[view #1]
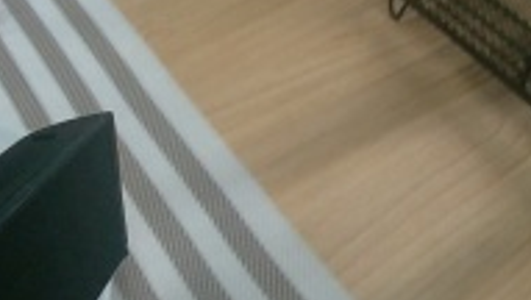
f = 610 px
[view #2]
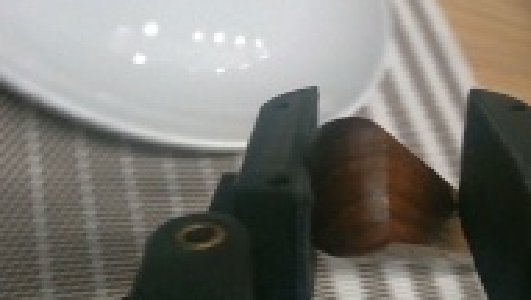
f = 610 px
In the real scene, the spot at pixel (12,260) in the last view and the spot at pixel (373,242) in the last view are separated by 107 millimeters, point to point.
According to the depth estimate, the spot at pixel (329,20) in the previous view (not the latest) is 334 millimeters from the camera.
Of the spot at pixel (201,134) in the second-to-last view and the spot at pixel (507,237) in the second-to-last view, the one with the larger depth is the spot at pixel (201,134) in the second-to-last view.
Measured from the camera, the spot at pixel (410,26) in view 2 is 302 millimeters away.
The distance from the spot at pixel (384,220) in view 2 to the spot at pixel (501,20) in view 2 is 312 millimeters.
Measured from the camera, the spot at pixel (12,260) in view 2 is 159 millimeters away.
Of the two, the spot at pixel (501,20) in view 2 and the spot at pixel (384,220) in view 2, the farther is the spot at pixel (501,20) in view 2.
